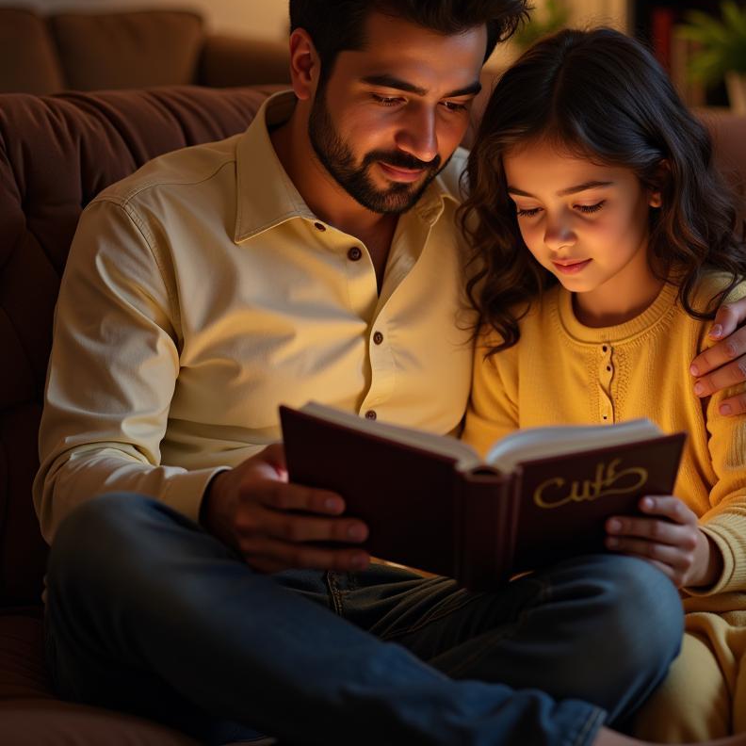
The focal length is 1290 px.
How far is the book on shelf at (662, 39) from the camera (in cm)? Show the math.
Edges: (669, 8), (668, 73)
Actual size ≈ 19.9 cm
Size in the image = √((669 - 668)² + (73 - 8)²) = 65 px
Distance from the camera = focal length × actual size / size in the image = 1290 × 19.9 / 65 = 394.9 cm
